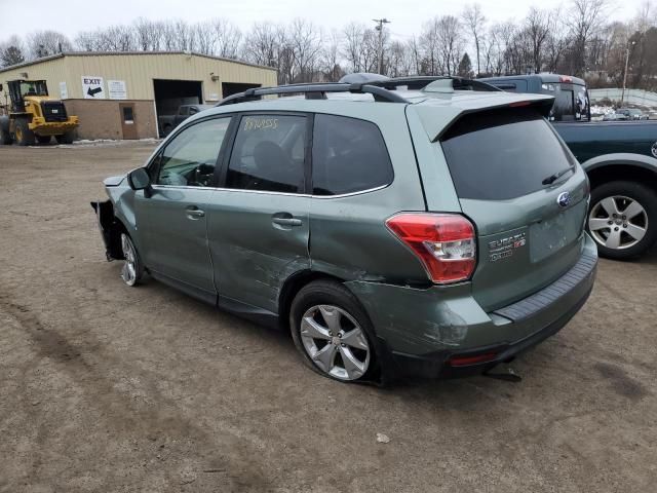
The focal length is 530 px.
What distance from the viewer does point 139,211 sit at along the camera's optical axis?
4.54 metres

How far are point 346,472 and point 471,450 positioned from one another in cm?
66

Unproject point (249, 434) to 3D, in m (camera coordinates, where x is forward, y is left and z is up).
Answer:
(2.88, 0.42, -1.02)

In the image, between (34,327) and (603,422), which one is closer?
(603,422)

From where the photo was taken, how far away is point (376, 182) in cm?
283

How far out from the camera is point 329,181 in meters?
3.05

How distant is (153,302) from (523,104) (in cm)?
345

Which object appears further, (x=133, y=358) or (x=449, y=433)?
(x=133, y=358)

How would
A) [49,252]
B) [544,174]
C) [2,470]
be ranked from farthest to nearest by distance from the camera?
[49,252], [544,174], [2,470]

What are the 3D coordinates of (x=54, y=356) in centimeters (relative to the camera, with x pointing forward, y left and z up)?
(379, 195, -79)

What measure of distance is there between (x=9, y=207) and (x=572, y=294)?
9.83m

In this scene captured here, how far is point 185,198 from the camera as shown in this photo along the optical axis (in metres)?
3.98

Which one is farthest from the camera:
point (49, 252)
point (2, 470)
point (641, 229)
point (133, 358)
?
point (49, 252)

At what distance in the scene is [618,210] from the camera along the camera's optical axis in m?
5.55

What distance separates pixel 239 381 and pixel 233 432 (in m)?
0.54

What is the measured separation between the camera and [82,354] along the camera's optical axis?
3.82 metres

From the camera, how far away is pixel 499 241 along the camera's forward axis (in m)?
2.67

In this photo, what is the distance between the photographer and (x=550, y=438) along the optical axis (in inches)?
110

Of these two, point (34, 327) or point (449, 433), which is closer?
point (449, 433)

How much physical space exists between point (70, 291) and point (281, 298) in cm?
277

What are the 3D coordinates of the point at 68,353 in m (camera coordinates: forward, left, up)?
(3.84, 1.87, -0.77)

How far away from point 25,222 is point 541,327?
8146 mm

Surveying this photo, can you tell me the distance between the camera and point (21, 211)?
935 cm
